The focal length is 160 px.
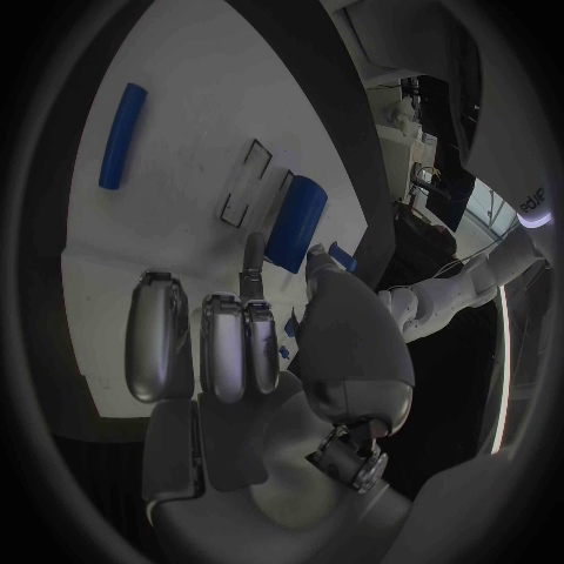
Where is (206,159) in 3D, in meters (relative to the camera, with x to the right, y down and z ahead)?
(-0.052, -0.070, 0.094)

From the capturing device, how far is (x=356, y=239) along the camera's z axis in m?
0.27

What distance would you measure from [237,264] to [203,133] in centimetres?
9.6

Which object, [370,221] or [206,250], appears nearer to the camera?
[206,250]

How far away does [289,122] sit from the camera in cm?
11.5

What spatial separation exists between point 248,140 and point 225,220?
0.181 ft

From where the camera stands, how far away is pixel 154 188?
80mm

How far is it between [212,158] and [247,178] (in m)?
0.03

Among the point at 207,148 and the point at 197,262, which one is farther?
the point at 197,262

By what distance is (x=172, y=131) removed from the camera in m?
0.07

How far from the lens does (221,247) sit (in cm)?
13.1

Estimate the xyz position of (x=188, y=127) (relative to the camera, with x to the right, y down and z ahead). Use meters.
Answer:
(-0.060, -0.083, 0.077)

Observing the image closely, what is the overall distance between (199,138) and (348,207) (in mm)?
210

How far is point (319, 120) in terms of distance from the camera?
128mm

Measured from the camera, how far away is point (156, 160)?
74 mm

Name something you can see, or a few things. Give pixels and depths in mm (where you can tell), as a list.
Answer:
- rod (122, 134)
- block (295, 225): 117 mm

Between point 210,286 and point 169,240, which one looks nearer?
point 169,240

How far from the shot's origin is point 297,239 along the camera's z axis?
119 millimetres
